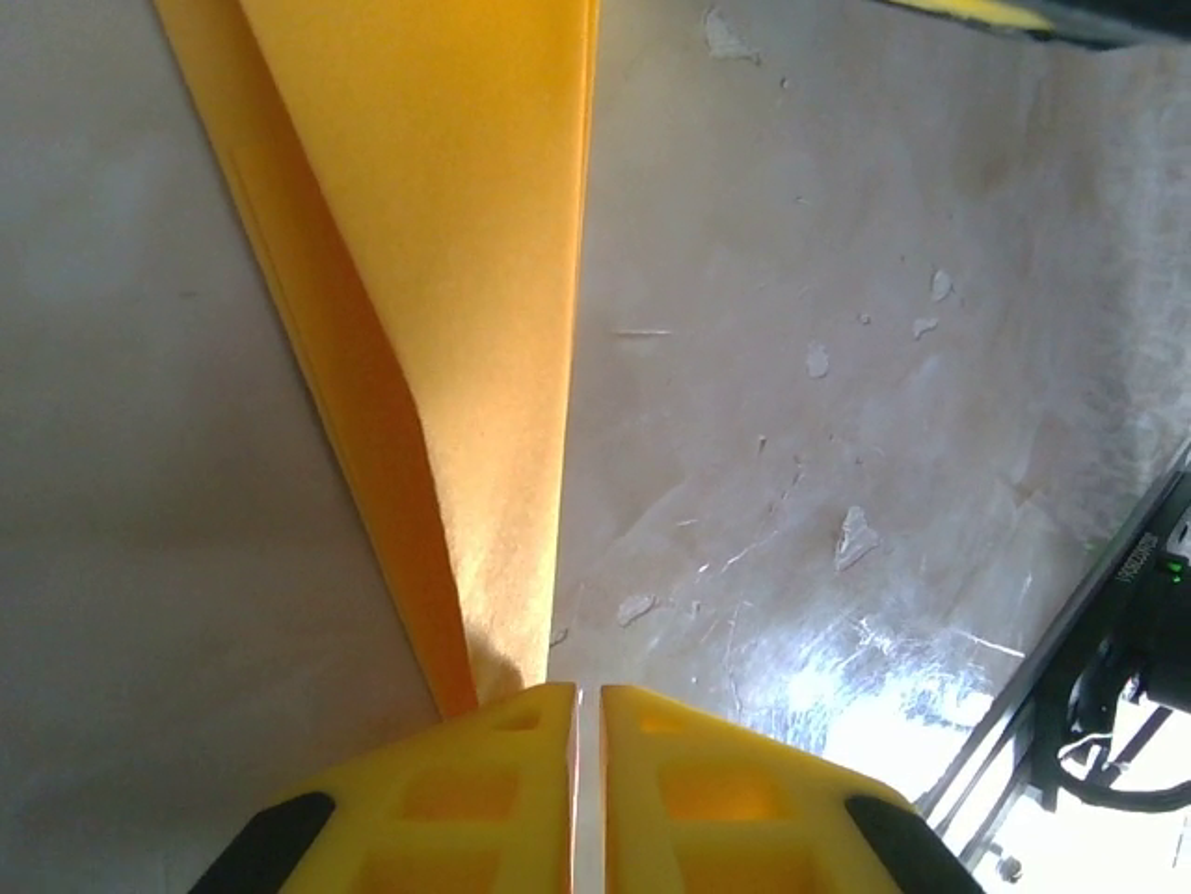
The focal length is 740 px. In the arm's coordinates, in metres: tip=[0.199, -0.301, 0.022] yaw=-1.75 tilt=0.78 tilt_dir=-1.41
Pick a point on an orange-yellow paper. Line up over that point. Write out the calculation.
Orange-yellow paper: pixel (399, 144)
Spot straight below the gripper: (545, 693)
Offset right in the image: about -0.021 m
Offset up in the image: about 0.067 m
Image right, in the arm's axes = (cos(yaw), sin(yaw)) = (cos(-1.75), sin(-1.75)) = (-0.178, -0.984)
Image up, in the arm's axes = (-sin(yaw), cos(yaw)) = (0.984, -0.178)
Move = offset right * image right + offset up * image up = -0.021 * (-0.178, -0.984) + 0.067 * (0.984, -0.178) = (0.070, 0.009) m
Goal = tip + move = (0.199, -0.301) + (0.070, 0.009) = (0.269, -0.292) m
Distance to move = sqrt(0.070^2 + 0.009^2) = 0.071 m
Lined up already (within 0.02 m)? 0.071 >= 0.02, so no
